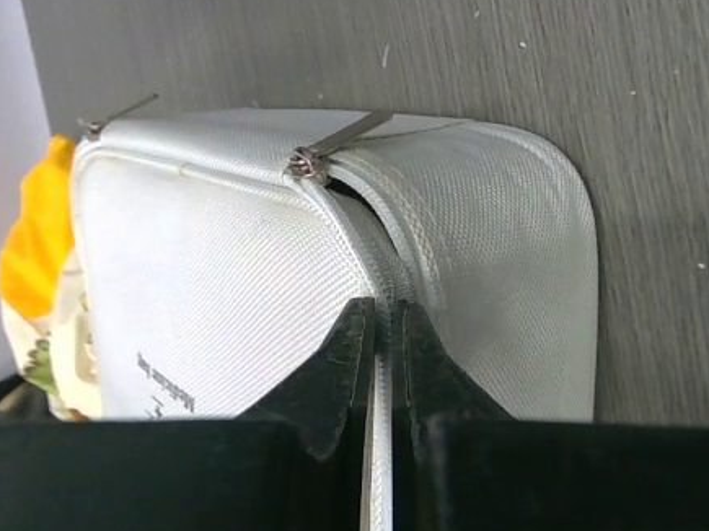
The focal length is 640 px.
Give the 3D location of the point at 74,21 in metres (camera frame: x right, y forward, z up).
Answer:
(-0.241, 0.552, 0.210)

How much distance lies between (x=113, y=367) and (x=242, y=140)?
0.503ft

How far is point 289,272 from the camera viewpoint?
173 mm

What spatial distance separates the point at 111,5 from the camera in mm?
480

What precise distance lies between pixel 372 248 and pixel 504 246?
1.64 inches

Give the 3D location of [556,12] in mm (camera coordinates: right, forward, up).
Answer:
(66, 201, 82)

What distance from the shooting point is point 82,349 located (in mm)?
445

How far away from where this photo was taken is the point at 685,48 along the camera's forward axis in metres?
0.17

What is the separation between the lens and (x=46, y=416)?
0.56 metres

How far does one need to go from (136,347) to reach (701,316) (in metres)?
0.22

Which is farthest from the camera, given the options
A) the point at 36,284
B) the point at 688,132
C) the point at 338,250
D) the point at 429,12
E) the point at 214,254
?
the point at 36,284

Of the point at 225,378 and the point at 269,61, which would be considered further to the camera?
the point at 269,61

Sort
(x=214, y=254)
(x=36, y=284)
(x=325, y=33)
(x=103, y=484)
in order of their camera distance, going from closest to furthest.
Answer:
(x=103, y=484) → (x=214, y=254) → (x=325, y=33) → (x=36, y=284)

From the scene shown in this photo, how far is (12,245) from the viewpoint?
565 millimetres

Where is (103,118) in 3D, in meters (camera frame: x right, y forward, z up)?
(-0.210, 0.541, 0.124)

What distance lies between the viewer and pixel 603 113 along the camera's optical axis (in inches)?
7.71

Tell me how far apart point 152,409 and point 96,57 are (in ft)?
1.21

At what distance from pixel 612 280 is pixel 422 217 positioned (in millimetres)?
87

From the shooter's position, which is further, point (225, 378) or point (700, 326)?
point (225, 378)

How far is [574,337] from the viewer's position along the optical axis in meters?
0.20

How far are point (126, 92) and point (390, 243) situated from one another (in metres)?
0.40

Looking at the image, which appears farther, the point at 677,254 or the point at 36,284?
the point at 36,284

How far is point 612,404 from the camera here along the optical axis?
0.22m
